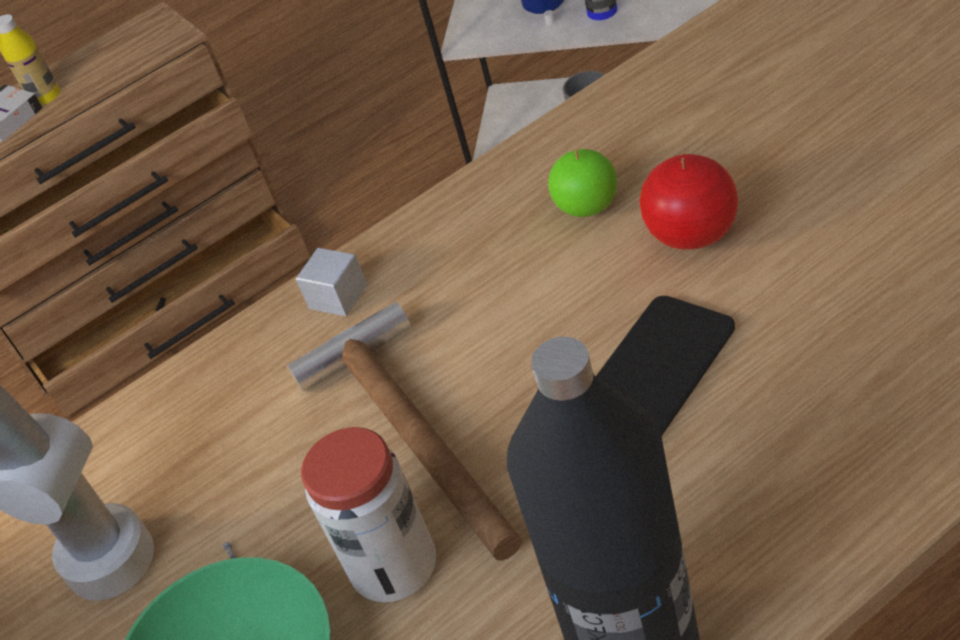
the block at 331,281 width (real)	62 millimeters
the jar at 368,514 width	65 millimeters
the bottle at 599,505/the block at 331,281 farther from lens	the block
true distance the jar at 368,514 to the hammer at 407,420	174 millimeters
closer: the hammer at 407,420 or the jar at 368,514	the jar
